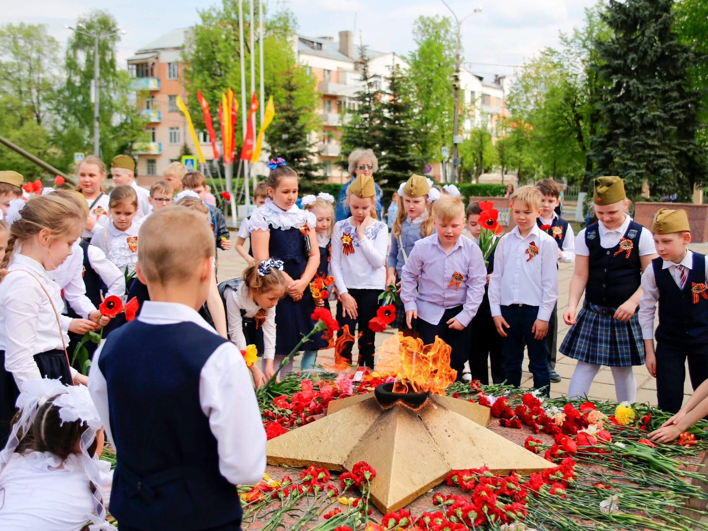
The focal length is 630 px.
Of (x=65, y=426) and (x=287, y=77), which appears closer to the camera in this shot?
(x=65, y=426)

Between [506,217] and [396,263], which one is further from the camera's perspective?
[506,217]

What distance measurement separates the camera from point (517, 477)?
3.20m

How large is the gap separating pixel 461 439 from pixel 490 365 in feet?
10.1

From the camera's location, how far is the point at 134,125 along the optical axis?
170 ft

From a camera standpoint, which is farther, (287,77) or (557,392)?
(287,77)

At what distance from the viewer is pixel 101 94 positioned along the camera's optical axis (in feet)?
164

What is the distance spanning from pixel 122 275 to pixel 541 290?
3.26m

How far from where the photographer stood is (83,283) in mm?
4497

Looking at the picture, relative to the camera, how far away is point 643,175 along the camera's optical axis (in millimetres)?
23035

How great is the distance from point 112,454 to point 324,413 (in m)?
1.32

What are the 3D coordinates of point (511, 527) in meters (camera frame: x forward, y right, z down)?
(2.79, 0.71, 1.17)

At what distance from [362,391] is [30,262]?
226 centimetres

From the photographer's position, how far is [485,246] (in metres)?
6.01

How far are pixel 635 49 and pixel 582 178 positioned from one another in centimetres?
611

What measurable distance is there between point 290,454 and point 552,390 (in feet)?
10.2

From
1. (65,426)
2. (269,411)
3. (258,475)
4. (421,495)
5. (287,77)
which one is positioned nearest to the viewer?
(258,475)

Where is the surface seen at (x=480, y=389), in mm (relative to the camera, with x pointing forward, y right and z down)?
(4604, 936, 918)

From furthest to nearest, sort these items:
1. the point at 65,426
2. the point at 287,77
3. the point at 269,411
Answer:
1. the point at 287,77
2. the point at 269,411
3. the point at 65,426

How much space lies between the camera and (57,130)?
4987 cm

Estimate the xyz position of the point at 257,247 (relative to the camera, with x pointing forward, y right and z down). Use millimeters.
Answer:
(5124, -781, -151)

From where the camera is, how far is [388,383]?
3.80m

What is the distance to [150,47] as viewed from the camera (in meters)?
63.9
